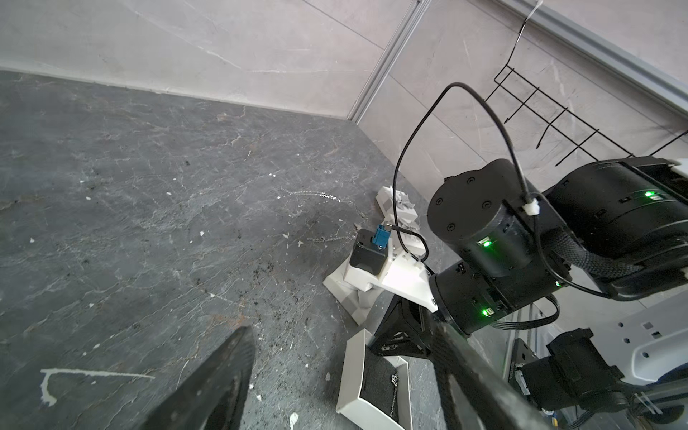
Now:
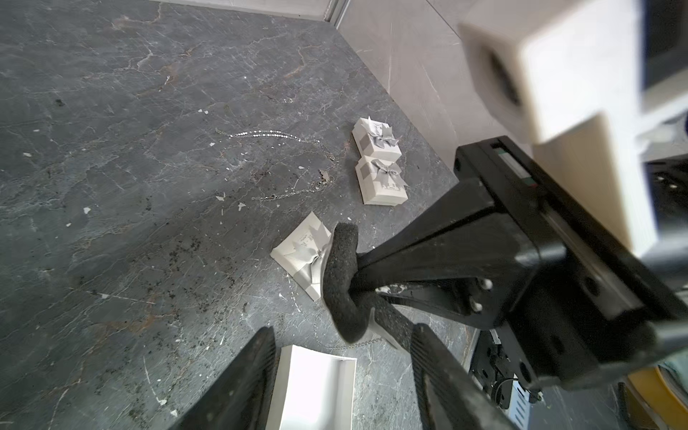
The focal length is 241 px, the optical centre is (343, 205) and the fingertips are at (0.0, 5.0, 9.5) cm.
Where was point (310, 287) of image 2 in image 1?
[356, 312]
